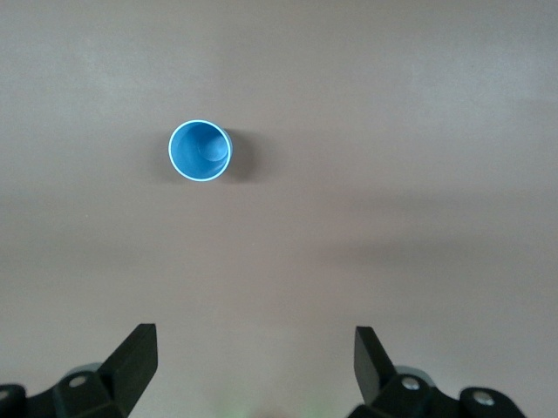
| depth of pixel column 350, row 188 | 56 cm |
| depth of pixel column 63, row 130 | 52 cm |
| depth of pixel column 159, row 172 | 54 cm |
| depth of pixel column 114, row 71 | 50 cm |
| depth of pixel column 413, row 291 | 61 cm |
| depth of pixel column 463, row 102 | 53 cm |
